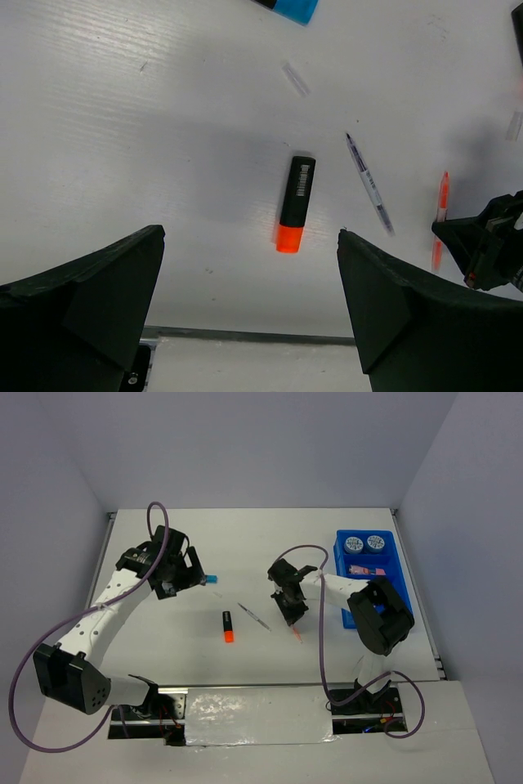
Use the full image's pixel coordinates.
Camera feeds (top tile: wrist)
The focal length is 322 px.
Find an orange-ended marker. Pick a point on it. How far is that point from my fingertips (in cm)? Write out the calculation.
Where the fingertips would meet: pixel (248, 234), depth ≈ 14.9 cm
Orange-ended marker: pixel (296, 200), depth ≈ 32.7 cm
Ahead = object depth − fingertip depth = 32.7 − 14.9 = 17.8 cm
Right of the fingertips ≈ 4.1 cm
Down from the fingertips ≈ -1.5 cm
Distance = √(ahead² + right² + down²) = √(17.8² + 4.1² + (-1.5)²) = 18.3 cm
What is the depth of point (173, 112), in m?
0.28
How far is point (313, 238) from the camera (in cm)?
36.7
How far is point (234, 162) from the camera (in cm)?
31.1
